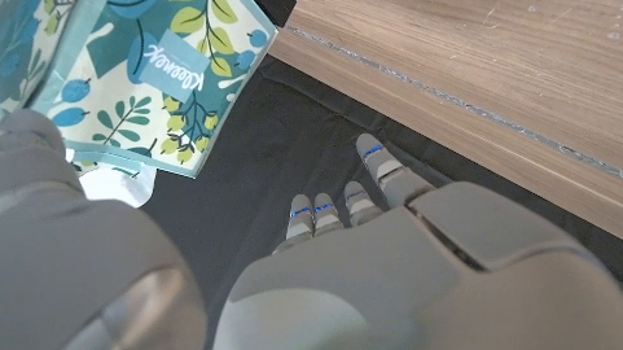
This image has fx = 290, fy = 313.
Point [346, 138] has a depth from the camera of 72 cm.
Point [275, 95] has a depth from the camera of 82 cm.
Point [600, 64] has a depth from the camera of 18 cm.
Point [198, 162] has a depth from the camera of 23 cm.
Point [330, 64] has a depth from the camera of 56 cm.
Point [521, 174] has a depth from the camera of 48 cm.
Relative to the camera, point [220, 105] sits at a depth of 21 cm.
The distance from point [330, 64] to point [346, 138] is 20 cm.
